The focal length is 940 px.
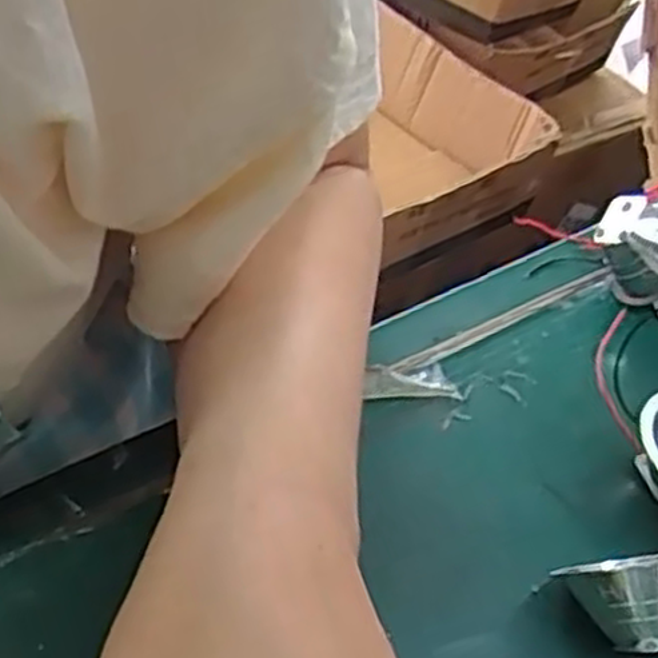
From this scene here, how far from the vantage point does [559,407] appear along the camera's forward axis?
34.8cm

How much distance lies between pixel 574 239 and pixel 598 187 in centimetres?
56.2

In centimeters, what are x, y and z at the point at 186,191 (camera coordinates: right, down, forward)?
(-3.5, -3.3, 22.9)

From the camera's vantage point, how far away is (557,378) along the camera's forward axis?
0.360 metres

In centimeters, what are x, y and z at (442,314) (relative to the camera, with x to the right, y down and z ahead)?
(4.3, -0.5, 37.6)

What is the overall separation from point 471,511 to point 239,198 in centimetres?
14.1

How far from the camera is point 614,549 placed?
31.0cm

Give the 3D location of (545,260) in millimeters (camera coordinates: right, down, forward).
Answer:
(88, -27, 406)

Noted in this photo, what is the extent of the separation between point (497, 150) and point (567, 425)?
0.483 m

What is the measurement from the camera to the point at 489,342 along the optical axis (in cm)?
36.7

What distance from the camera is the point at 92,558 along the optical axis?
26.8 cm

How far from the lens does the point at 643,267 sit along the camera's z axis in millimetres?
383

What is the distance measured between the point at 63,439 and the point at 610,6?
31.39 inches

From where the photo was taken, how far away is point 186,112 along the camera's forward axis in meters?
0.203

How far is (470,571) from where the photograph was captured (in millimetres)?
296

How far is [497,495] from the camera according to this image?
0.316m
